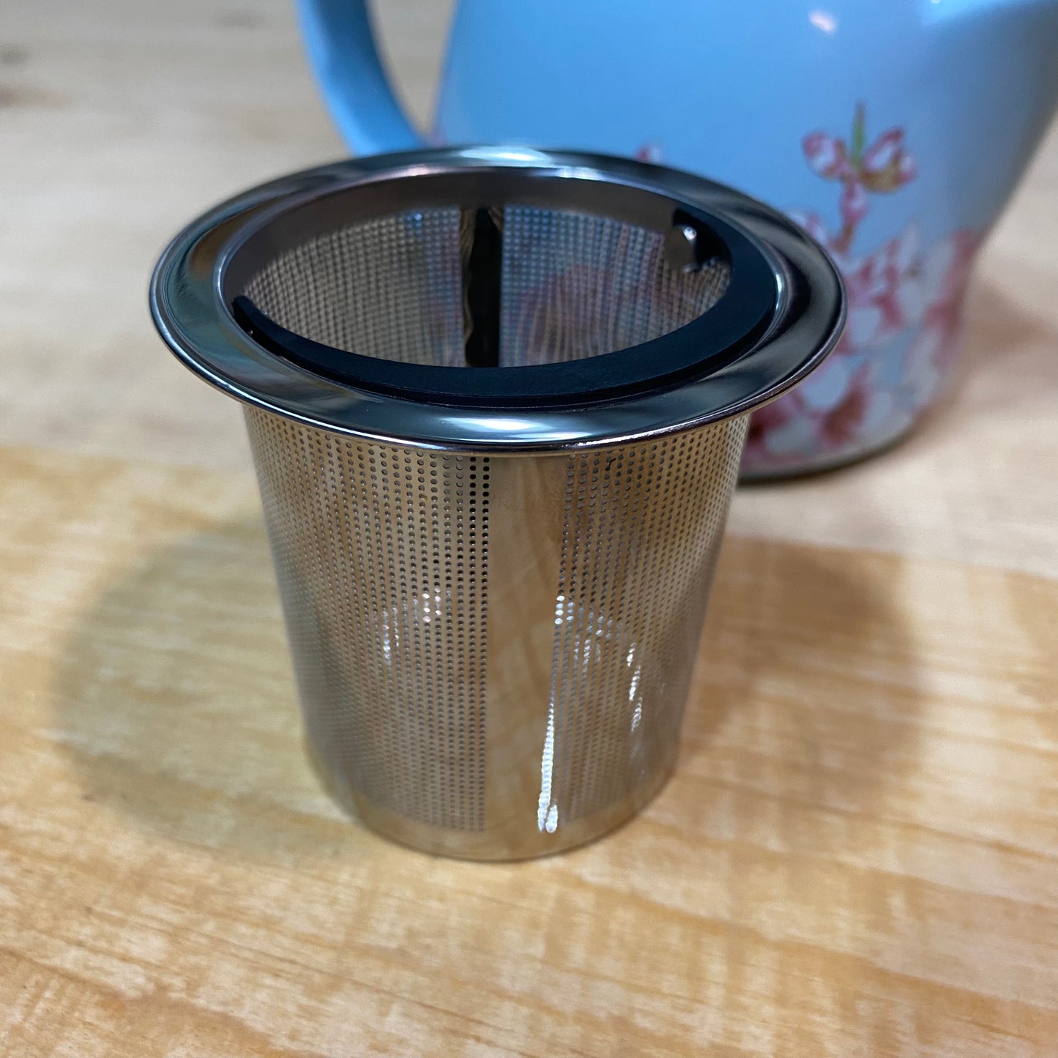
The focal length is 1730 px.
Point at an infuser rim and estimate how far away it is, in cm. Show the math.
Location: (510, 396)
Opposite edges: (156, 311), (838, 316)
Span in the image = √((838 − 156)² + (316 − 311)²) = 682 px
Real span ≈ 7.7 cm
Depth = focal length × real span / span in the image = 1730 × 7.7 / 682 = 19.5 cm
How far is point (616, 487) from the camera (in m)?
0.198
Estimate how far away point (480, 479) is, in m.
0.195
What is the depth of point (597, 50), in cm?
26.5
